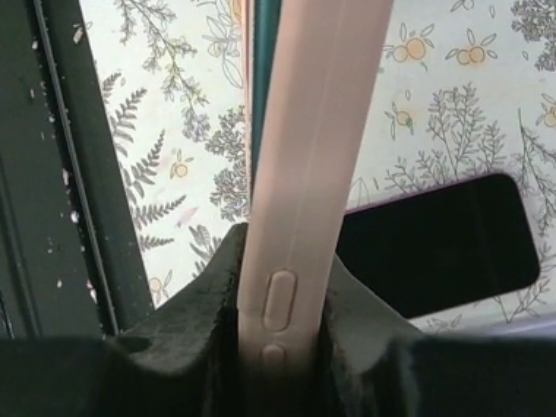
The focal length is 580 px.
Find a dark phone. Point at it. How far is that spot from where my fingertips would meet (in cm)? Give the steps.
Where the fingertips would meet: at (274, 241), depth ~ 14.9 cm
Dark phone: at (445, 248), depth ~ 33.6 cm
Forward = object depth - fingertip depth = 33.6 - 14.9 = 18.7 cm
Right of the fingertips ~ 9.8 cm
Down from the fingertips ~ 2.8 cm
Total distance = sqrt(forward**2 + right**2 + down**2) = sqrt(18.7**2 + 9.8**2 + 2.8**2) = 21.3 cm
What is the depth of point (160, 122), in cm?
36.0
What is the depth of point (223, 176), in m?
0.356
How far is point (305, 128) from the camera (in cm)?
7.9
